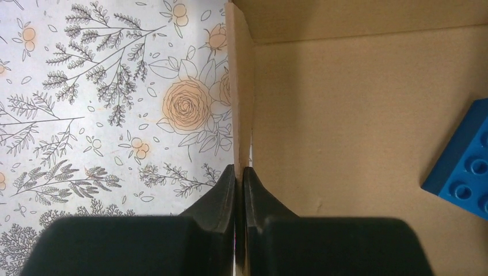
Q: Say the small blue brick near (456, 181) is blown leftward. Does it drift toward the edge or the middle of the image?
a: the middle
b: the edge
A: a
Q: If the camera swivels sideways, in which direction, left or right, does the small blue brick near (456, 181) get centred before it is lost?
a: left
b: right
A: b
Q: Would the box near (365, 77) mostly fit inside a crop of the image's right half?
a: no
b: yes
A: b
